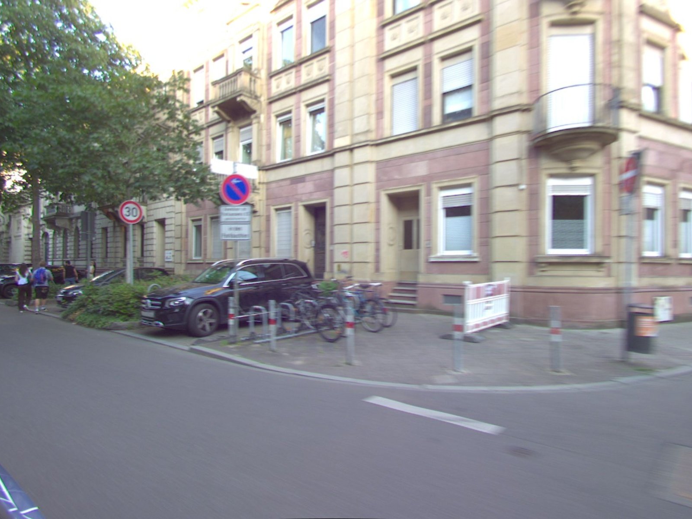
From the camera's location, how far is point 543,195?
10237 mm

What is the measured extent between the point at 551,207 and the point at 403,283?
15.7 ft

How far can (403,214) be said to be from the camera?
13.6 m

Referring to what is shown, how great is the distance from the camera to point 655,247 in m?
11.6

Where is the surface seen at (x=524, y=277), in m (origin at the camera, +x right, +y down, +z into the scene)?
(4.25, 0.41, 10.39)

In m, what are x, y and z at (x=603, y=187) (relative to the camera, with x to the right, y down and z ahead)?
(5.97, -1.64, 10.15)

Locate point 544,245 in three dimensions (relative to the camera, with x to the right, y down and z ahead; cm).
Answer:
(465, -33, 1022)

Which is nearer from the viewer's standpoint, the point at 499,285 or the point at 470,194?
the point at 499,285

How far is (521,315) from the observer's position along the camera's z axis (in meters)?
10.3

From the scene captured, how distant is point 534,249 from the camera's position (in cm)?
1033

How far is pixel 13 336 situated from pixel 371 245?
9272 mm

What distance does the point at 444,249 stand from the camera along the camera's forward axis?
39.4ft

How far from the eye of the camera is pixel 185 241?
20788 mm

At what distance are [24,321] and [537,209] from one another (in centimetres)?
1403

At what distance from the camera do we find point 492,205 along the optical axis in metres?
10.9

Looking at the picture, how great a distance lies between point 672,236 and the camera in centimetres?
1143

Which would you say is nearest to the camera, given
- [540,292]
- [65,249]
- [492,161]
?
[540,292]

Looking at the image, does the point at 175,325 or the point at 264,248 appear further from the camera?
the point at 264,248

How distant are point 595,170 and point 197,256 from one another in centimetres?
1704

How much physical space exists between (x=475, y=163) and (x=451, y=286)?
10.4 feet

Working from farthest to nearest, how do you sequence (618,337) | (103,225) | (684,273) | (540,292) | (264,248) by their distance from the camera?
(103,225), (264,248), (684,273), (540,292), (618,337)

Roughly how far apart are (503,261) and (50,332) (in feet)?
36.1

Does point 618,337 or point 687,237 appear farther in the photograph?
point 687,237
